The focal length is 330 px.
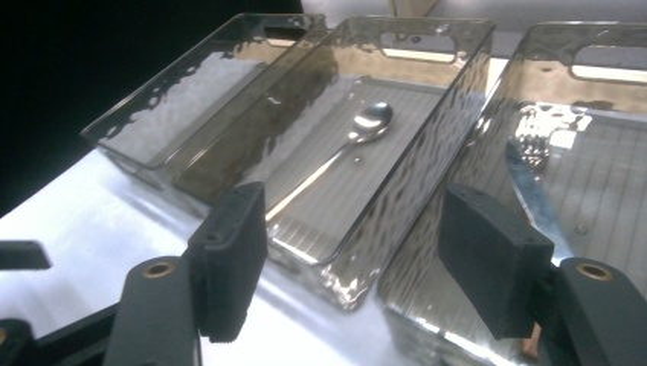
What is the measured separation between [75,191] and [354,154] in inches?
13.94

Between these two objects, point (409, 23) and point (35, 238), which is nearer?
point (409, 23)

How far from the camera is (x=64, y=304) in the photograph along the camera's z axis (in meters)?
0.299

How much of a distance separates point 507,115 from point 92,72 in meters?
0.588

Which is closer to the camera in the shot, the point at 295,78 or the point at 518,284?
the point at 518,284

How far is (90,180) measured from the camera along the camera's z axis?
1.378ft

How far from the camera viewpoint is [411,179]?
231 millimetres

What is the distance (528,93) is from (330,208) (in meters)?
0.212

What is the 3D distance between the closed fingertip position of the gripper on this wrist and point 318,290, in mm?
133

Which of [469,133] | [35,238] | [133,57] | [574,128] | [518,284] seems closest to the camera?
[518,284]

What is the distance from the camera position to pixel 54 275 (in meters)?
0.326

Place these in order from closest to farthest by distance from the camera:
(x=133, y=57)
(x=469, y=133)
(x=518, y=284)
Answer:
(x=518, y=284) < (x=469, y=133) < (x=133, y=57)

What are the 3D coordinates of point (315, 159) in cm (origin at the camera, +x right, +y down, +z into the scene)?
(-0.8, -2.4, 33.9)

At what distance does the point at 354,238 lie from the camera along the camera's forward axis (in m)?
0.187

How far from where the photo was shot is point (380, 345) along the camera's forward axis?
211mm

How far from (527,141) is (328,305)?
0.216 metres

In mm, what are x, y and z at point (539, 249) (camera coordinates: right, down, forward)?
(43, 13, 66)

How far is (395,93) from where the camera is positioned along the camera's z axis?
14.77 inches

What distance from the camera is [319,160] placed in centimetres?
33.5

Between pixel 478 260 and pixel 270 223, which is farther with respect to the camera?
pixel 270 223

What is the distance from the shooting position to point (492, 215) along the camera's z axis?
0.078 metres

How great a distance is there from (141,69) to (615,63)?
0.633m

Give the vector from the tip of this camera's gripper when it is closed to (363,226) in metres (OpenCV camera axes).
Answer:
(0.015, 0.019, 0.080)

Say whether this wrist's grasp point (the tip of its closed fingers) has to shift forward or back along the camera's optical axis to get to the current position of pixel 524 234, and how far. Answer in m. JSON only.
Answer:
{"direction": "back", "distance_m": 0.043}

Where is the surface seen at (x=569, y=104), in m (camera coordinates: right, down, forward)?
(0.219, -0.070, 0.292)

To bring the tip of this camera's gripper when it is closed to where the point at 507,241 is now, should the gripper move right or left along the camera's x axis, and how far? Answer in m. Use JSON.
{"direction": "right", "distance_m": 0.030}

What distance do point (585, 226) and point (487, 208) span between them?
202 millimetres
